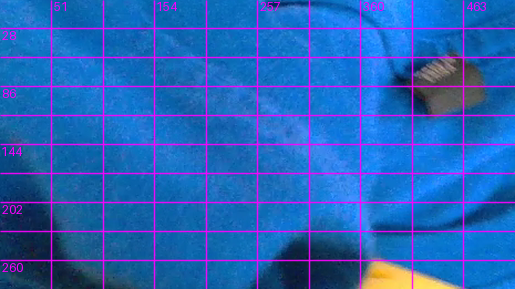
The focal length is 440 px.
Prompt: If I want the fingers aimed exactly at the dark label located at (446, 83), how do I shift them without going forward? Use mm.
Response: Right 50 millimeters / up 26 millimeters

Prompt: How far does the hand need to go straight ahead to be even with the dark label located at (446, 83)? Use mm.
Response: 45 millimeters

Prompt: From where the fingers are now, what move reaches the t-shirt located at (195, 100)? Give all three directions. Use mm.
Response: Left 12 millimeters / up 43 millimeters / back 6 millimeters

